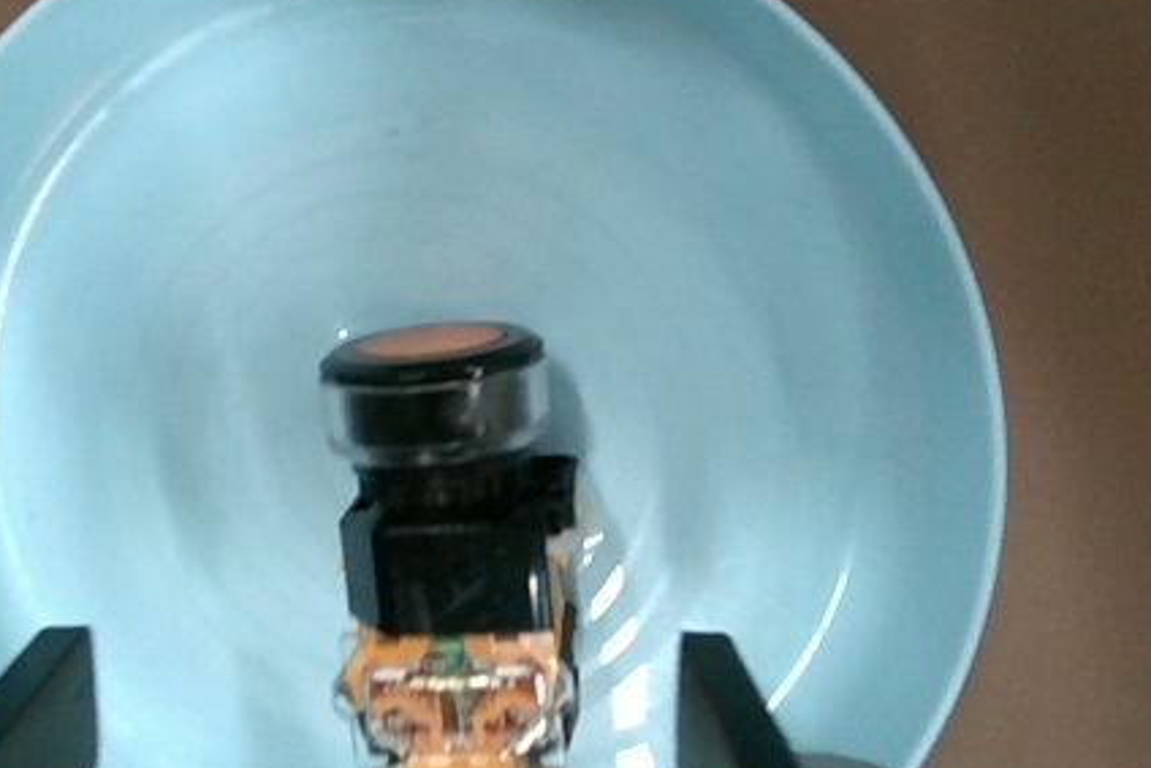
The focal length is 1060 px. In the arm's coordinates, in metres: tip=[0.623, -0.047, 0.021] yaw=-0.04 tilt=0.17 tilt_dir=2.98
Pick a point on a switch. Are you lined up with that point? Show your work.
Switch: pixel (384, 701)
Going straight down, the gripper lands at: (385, 694)
Gap right in the image ≈ 0.001 m
Gap up in the image ≈ 0.001 m
Image right, in the arm's axes = (cos(yaw), sin(yaw)) = (cos(-0.04), sin(-0.04)) = (0.999, -0.040)
Image up, in the arm's axes = (-sin(yaw), cos(yaw)) = (0.040, 0.999)
Move = gap right * image right + gap up * image up = 0.001 * (0.999, -0.040) + 0.001 * (0.040, 0.999) = (0.001, 0.001) m
Goal = tip + move = (0.623, -0.047) + (0.001, 0.001) = (0.624, -0.046) m
Length of the move = sqrt(0.001^2 + 0.001^2) = 0.001 m
Lined up (within 0.02 m)? 0.001 < 0.02, so yes
